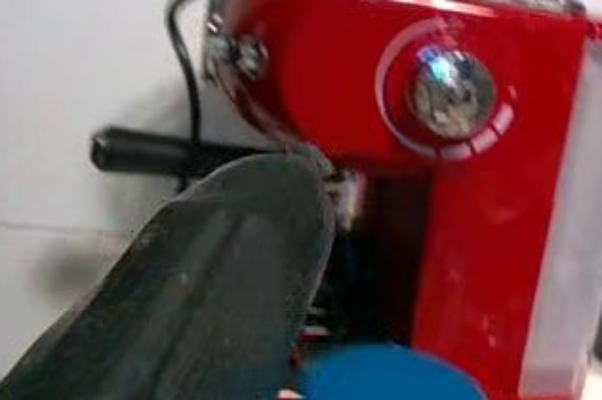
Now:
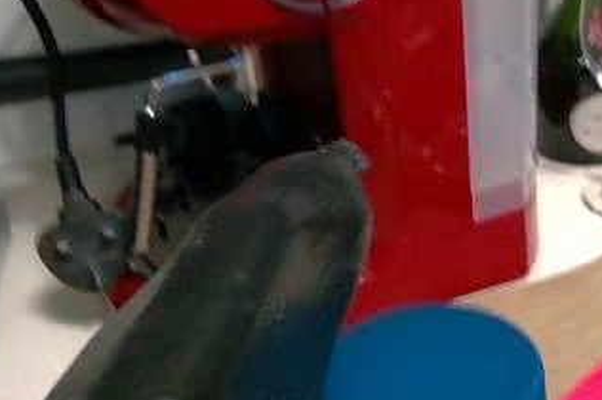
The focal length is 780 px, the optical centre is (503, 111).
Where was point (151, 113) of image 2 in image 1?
hidden
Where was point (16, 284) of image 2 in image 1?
hidden
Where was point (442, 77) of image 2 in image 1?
[523, 247]
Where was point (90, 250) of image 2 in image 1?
hidden
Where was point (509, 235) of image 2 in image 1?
out of view
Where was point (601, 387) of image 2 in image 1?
out of view
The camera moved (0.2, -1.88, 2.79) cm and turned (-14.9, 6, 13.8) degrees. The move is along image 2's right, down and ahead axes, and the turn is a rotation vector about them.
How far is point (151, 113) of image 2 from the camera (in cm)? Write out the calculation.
Match in image 1: hidden, so can't triangulate
Depth by eye ≈ 37.5 cm
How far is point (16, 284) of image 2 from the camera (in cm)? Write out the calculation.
Match in image 1: hidden, so can't triangulate
Depth by eye ≈ 47.1 cm
